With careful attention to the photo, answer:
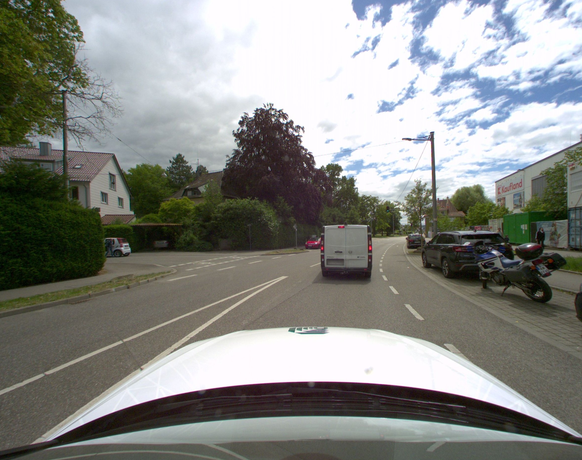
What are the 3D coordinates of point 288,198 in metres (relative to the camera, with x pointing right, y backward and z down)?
(-0.24, -31.39, -3.97)

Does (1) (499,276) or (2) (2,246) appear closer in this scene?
(1) (499,276)

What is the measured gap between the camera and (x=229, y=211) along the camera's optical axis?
87.5 ft

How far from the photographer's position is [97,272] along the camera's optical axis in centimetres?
1159

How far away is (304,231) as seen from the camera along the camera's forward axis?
36.2 m

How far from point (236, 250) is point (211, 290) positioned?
1901 centimetres

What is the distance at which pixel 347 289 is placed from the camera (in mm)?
6818

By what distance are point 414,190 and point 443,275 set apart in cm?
1303

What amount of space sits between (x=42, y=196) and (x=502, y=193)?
61891 mm

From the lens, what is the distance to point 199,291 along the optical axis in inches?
284

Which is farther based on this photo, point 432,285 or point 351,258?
point 351,258

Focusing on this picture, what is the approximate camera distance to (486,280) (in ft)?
22.4

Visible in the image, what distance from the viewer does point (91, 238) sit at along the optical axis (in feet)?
36.5

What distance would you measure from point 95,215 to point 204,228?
59.6 ft

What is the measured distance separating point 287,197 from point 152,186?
3244cm

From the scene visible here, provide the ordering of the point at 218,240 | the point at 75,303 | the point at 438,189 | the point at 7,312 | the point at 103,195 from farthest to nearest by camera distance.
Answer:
the point at 103,195 > the point at 218,240 > the point at 438,189 > the point at 75,303 > the point at 7,312

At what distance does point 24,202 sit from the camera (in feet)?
31.2

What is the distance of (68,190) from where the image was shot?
10944 millimetres

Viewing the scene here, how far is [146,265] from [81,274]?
3.82 metres

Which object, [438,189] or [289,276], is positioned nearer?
[289,276]

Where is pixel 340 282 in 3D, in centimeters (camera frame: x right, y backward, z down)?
(170, -800, 173)

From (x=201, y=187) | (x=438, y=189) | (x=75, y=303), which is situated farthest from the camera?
(x=201, y=187)

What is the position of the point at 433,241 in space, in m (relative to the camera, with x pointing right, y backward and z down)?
(6.19, -10.11, 0.48)
